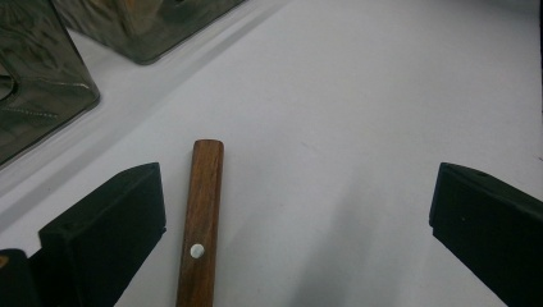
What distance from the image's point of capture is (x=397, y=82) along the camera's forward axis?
0.207m

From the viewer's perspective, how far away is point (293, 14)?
25.5cm

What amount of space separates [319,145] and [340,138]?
1.4 cm

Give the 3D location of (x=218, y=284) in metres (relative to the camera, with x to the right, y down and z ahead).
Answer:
(-0.022, 0.055, 0.116)

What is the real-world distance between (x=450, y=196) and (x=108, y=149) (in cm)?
16.0

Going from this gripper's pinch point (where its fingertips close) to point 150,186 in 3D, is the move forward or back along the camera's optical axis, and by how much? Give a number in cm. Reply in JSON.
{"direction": "back", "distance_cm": 3.1}

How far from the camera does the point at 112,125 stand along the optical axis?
163mm

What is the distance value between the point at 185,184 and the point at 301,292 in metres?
0.076

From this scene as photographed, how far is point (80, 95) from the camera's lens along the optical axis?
0.159 m

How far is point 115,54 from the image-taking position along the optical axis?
0.663ft

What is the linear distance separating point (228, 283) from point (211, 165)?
56 millimetres

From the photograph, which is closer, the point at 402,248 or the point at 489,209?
the point at 489,209

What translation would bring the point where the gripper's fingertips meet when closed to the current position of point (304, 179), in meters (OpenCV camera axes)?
(0.008, 0.008, 0.038)

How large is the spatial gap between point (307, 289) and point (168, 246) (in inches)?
2.53

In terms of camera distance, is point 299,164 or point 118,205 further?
point 299,164

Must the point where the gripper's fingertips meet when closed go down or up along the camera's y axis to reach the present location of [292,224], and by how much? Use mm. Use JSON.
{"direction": "down", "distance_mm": 28}

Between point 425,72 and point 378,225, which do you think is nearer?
point 378,225

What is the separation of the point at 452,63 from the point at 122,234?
264 millimetres

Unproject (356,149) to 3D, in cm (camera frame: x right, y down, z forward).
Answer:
(5.2, -0.2, 16.6)

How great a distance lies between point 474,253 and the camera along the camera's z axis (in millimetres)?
69

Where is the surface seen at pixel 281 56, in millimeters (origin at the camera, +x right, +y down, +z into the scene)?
(8, -75, 215)

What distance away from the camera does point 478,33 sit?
260mm

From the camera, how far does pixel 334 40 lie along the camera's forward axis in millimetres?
234

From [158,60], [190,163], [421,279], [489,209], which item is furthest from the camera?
[158,60]

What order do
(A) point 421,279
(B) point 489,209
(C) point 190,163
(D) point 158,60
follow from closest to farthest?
(B) point 489,209
(A) point 421,279
(C) point 190,163
(D) point 158,60

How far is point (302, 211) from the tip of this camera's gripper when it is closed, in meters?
0.036

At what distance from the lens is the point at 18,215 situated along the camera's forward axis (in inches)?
5.04
